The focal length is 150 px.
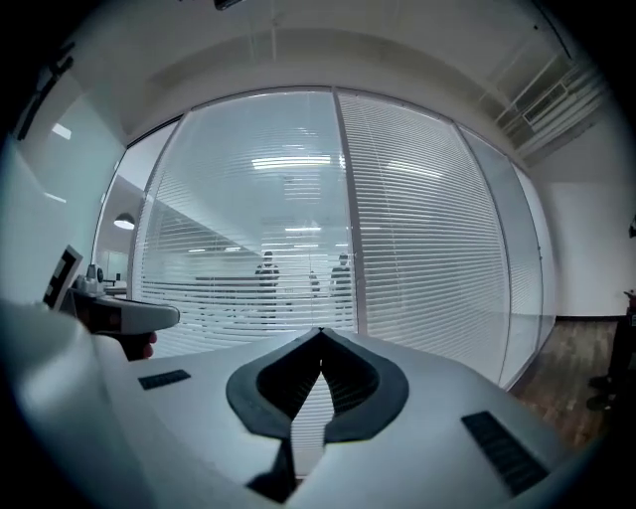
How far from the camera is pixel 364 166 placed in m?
0.593

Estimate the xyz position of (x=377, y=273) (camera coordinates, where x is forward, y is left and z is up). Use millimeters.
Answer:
(507, -203, -73)

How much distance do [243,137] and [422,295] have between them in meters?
1.084

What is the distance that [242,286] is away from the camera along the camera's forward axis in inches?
19.01

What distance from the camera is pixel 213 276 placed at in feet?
1.581

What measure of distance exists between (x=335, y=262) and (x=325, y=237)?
0.100 metres

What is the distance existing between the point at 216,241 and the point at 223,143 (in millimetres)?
531

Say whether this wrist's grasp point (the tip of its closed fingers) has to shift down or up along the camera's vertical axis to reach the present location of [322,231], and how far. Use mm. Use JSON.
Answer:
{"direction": "up", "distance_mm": 133}

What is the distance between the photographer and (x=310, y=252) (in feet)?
1.734

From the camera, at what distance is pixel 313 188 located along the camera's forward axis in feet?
1.875

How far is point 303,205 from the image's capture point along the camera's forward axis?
55.7 cm

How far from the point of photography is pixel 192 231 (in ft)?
1.655

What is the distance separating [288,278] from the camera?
0.506 metres

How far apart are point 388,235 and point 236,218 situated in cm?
58.5

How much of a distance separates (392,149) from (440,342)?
924mm

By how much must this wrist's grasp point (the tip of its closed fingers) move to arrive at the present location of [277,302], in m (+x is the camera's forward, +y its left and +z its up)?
(0.377, 0.133, -0.114)

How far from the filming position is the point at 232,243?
510 millimetres

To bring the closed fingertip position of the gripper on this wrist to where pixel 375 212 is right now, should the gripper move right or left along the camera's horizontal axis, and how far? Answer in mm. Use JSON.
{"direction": "right", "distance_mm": 224}

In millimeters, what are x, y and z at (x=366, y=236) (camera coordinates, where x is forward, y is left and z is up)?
(530, -170, 62)

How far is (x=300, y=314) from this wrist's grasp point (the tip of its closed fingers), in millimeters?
410

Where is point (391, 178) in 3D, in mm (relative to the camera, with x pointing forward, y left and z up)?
(594, -320, 333)

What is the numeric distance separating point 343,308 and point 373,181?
1.712 ft
